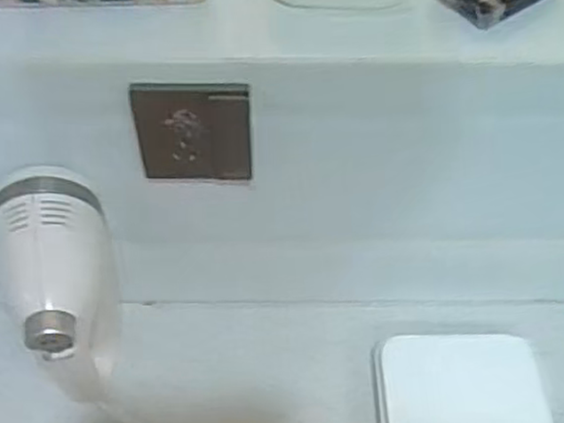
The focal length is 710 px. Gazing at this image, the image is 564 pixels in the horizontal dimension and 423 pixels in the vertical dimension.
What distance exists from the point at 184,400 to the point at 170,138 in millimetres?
260

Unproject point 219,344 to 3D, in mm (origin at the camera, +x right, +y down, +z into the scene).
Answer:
(-63, 135, 714)

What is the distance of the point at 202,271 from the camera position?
28.52 inches

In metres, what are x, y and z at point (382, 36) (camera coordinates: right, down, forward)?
(0.073, -0.126, 0.530)

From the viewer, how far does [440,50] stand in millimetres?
523

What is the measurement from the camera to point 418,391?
625 mm

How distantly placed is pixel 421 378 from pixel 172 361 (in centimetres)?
24.0

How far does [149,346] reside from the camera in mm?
692

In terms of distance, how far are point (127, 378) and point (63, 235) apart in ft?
0.635

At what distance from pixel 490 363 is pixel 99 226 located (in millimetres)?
363

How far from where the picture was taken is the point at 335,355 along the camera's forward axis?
2.306ft

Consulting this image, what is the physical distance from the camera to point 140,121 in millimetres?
528

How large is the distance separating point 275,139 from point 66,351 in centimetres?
27.5

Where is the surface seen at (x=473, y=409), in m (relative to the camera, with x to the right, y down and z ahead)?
(0.167, 0.172, 0.608)

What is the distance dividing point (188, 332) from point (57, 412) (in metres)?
0.147

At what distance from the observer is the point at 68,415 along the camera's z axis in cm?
63.2

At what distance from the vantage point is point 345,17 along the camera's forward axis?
21.01 inches

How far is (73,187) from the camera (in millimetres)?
576
